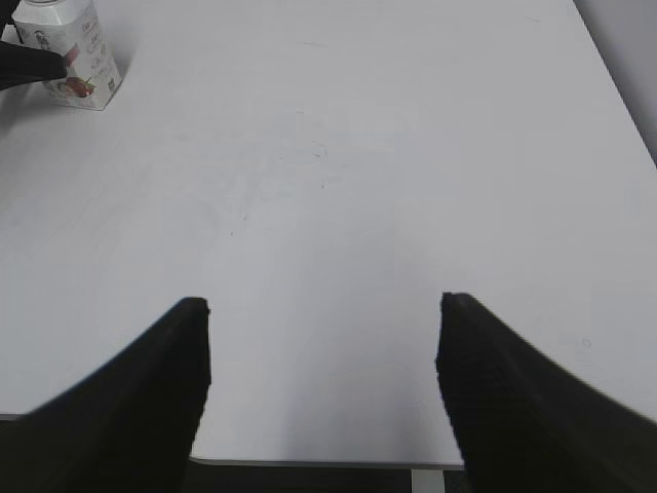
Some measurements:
Prompt: In the direction the gripper is pointing, how far off is the bottle at [72, 52]? Tell me briefly.
Response: About 367 millimetres along the axis.

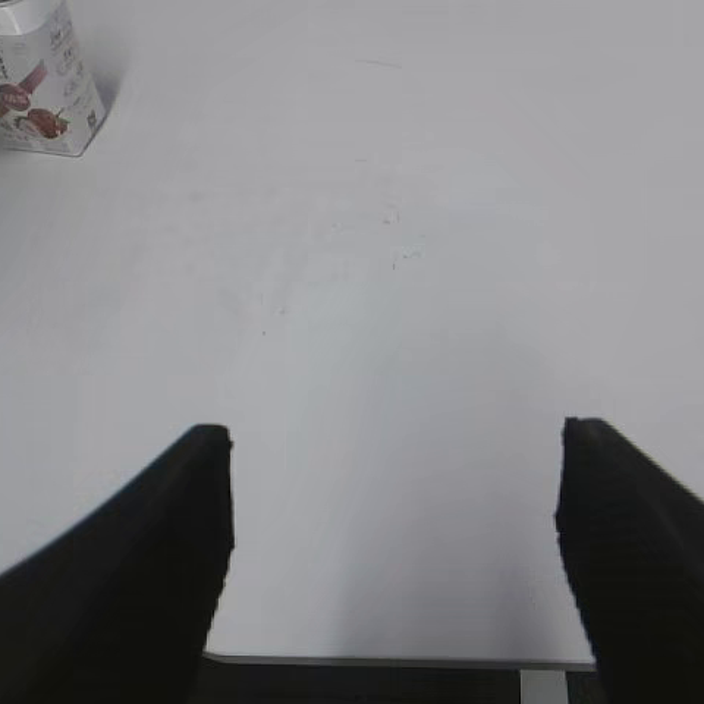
Prompt: In the direction the gripper is pointing, how far off is the bottle at [37, 87]? Tell me briefly.
Response: About 374 millimetres along the axis.

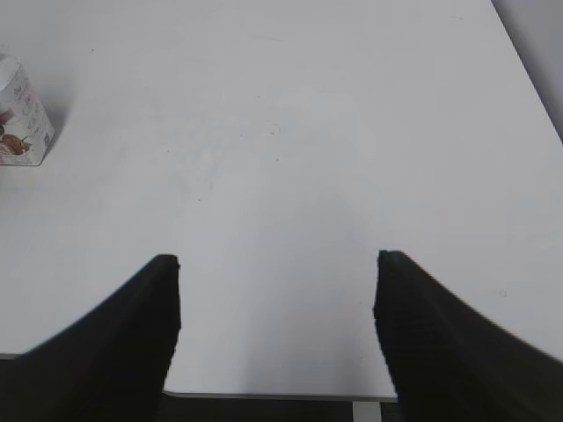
Prompt: In the direction the gripper is pointing, how far off is the bottle at [18, 122]? Tell me briefly.
Response: About 303 millimetres along the axis.

